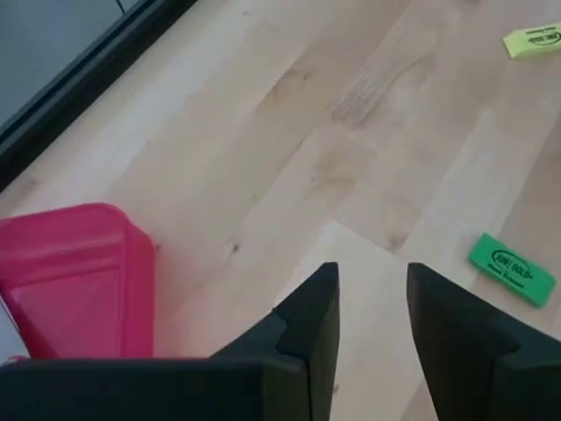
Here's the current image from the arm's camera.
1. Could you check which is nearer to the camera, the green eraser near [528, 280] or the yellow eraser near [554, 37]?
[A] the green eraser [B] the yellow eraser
A
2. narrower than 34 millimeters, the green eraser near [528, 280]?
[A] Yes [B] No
A
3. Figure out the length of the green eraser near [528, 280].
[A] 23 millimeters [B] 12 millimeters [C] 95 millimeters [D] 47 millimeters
D
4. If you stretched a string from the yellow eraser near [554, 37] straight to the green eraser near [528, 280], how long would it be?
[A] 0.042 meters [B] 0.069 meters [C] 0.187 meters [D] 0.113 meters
C
